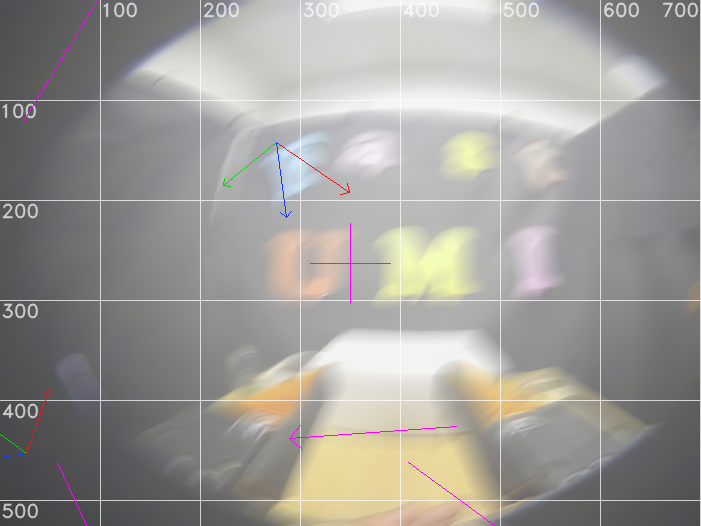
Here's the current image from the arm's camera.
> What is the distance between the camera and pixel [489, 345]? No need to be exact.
The distance from the camera to pixel [489, 345] is 728 mm.
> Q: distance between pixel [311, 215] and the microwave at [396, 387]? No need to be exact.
The estimated distance from the microwave at [396, 387] to pixel [311, 215] is 781 mm.
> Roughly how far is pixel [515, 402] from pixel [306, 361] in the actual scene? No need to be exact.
Pixel [306, 361] lies at a distance from pixel [515, 402] of about 630 mm.
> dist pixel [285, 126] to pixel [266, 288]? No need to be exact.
Pixel [285, 126] and pixel [266, 288] are 931 mm apart.
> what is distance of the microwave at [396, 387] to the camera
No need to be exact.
The estimated depth of the microwave at [396, 387] from the camera is 372 mm.
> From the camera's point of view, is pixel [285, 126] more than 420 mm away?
yes
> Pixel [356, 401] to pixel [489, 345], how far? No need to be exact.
Pixel [356, 401] and pixel [489, 345] sit about 622 mm from each other.
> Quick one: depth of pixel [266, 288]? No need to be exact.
The estimated depth of pixel [266, 288] from the camera is 893 mm.
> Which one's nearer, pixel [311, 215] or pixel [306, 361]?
In this photo, of pixel [311, 215] and pixel [306, 361], the one closer to the camera is pixel [306, 361].
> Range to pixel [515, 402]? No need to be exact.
Seen from the camera, pixel [515, 402] lies at a depth of 72 mm.
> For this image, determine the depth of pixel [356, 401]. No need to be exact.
The estimated depth of pixel [356, 401] from the camera is 393 mm.
